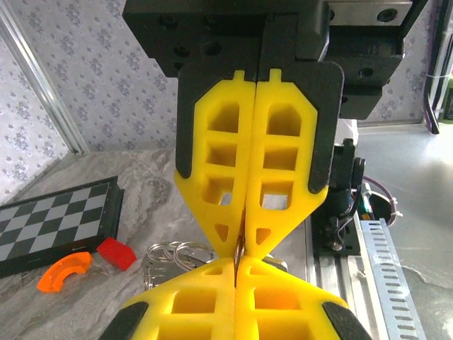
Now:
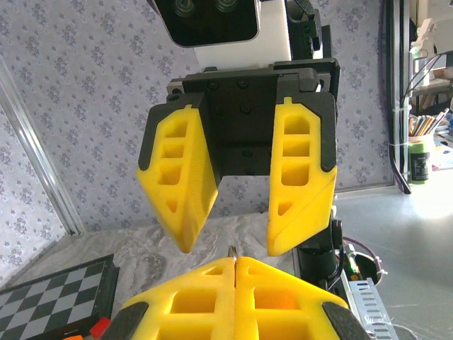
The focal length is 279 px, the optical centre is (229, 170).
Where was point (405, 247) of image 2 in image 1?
[424, 190]
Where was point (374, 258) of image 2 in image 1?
[390, 199]
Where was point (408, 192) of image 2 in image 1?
[436, 132]
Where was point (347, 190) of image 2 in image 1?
[369, 125]
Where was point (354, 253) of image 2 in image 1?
[370, 192]
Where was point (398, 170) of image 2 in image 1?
[430, 106]
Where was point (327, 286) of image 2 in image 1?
[338, 225]
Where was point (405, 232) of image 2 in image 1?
[427, 175]
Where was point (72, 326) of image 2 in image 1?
[79, 243]
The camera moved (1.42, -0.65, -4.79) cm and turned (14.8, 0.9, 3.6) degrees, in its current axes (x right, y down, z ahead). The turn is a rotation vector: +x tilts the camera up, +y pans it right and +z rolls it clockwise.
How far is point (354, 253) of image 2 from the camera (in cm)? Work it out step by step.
Match in image 1: (370, 192)
Lens distortion: small
Corrected for the turn = (370, 192) rotated by (-14.8, -0.9, -3.6) degrees = (375, 258)
Parallax in x = 375 - 354 = 21 px
Pixels from centre = 375 - 229 = 146 px
Depth = (focal length * move right - pixels from centre * move ahead) / parallax = (279 * 1.42 - 146 * (-4.79)) / 21 = (396.18 - (-699.34)) / 21 = 1095.52 / 21 = 52.2 cm
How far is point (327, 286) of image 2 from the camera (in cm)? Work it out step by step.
Match in image 1: (338, 225)
Lens distortion: small
Corrected for the turn = (338, 225) rotated by (-14.8, -0.9, -3.6) degrees = (348, 297)
Parallax in x = 348 - 327 = 21 px
Pixels from centre = 348 - 229 = 119 px
Depth = (focal length * move right - pixels from centre * move ahead) / parallax = (279 * 1.42 - 119 * (-4.79)) / 21 = (396.18 - (-570.01)) / 21 = 966.19 / 21 = 46.0 cm
